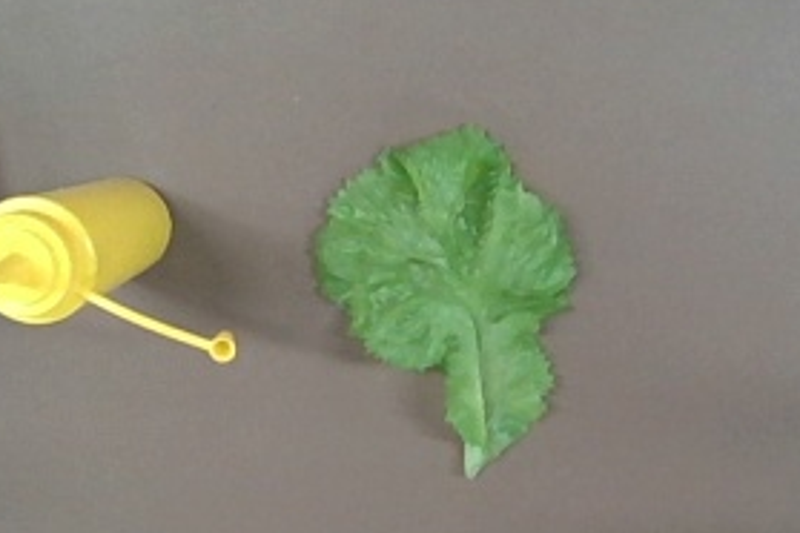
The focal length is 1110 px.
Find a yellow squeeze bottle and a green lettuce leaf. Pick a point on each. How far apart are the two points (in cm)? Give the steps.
Yellow squeeze bottle: pixel (47, 253), depth ~ 39.9 cm
Green lettuce leaf: pixel (448, 262), depth ~ 53.1 cm
Difference across the image ~ 14.8 cm
Depth difference = 53.1 - 39.9 = 13.2 cm
Distance = sqrt(difference across the image**2 + depth difference**2) = sqrt(14.8**2 + 13.2**2) = 19.8 cm
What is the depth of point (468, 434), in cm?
54.6
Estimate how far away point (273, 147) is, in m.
0.535
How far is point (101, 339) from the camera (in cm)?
55.8
